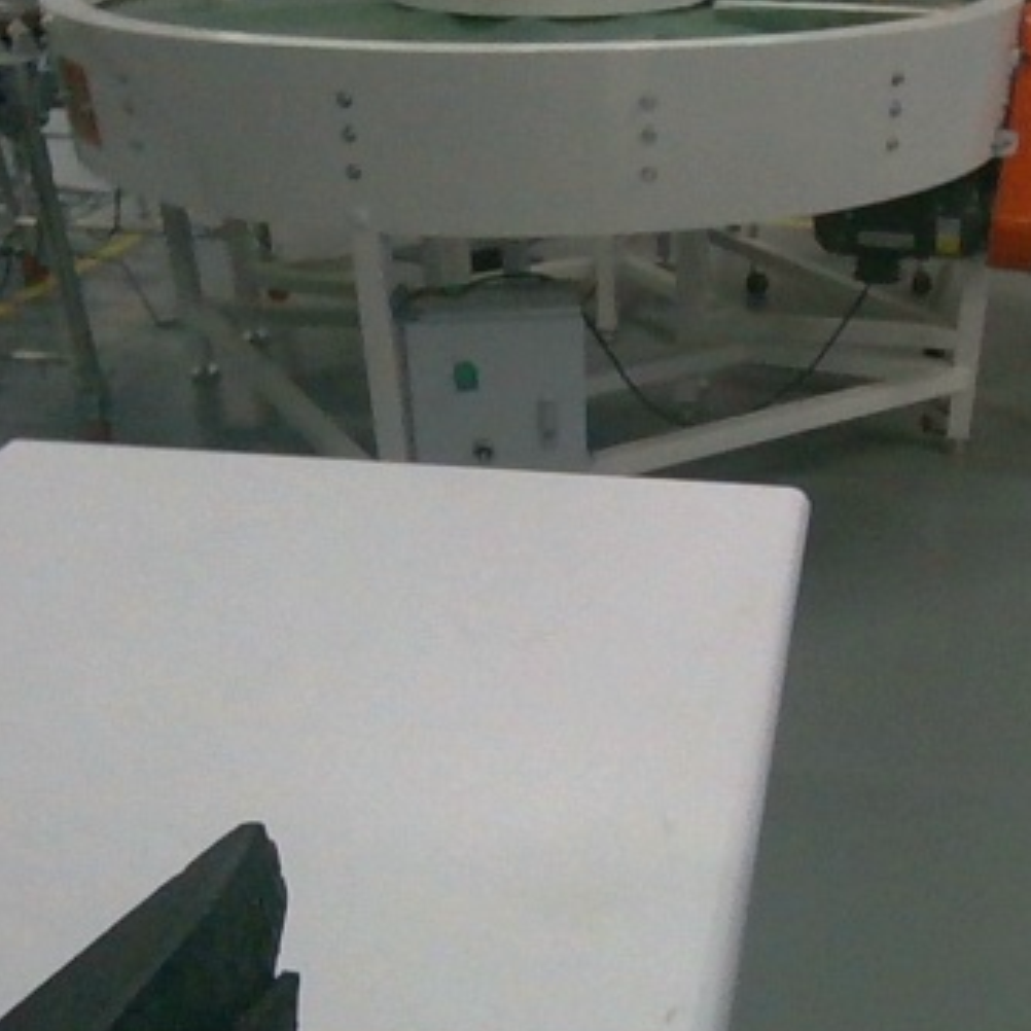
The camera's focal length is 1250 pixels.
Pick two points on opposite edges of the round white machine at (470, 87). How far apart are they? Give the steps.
Actual span: about 141.9 cm
Edges: (66, 87), (1007, 87)
Span in the image = 1007 - 66 = 941 px
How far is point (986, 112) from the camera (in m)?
1.97
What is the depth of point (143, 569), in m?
0.64
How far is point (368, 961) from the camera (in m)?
0.41
